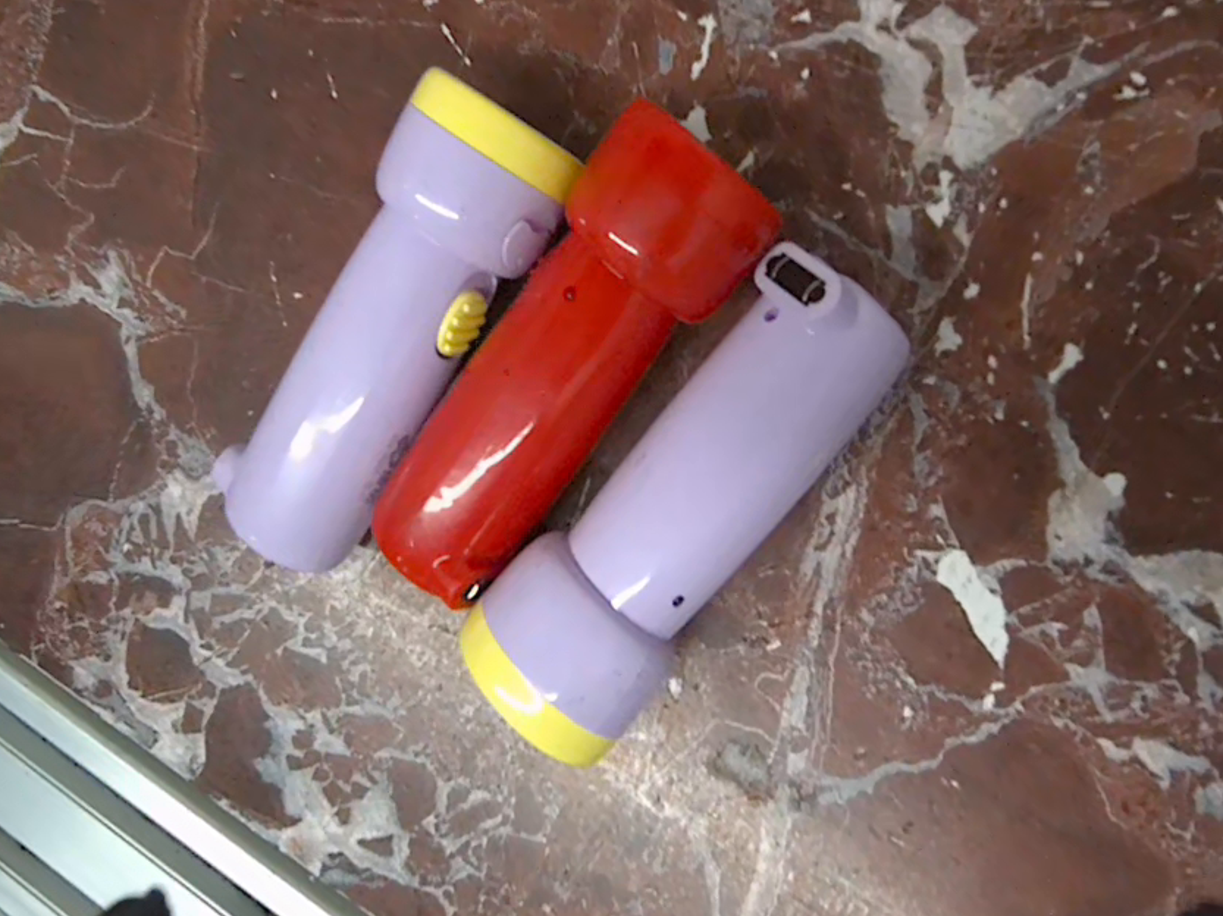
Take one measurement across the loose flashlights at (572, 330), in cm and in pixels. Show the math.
True size ≈ 11.8 cm
Endpoints: (386, 557), (715, 157)
Size in pixels = √((715 − 386)² + (557 − 157)²) = 518 px
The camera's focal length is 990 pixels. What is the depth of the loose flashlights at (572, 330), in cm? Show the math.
Distance = focal length × true size / size in pixels = 990 × 11.8 / 518 = 22.6 cm
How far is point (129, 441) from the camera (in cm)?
29.4
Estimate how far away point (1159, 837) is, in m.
0.233
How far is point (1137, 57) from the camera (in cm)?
24.0
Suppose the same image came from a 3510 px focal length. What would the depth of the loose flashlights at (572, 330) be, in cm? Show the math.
Distance = focal length × true size / size in pixels = 3510 × 11.8 / 518 = 80.0 cm
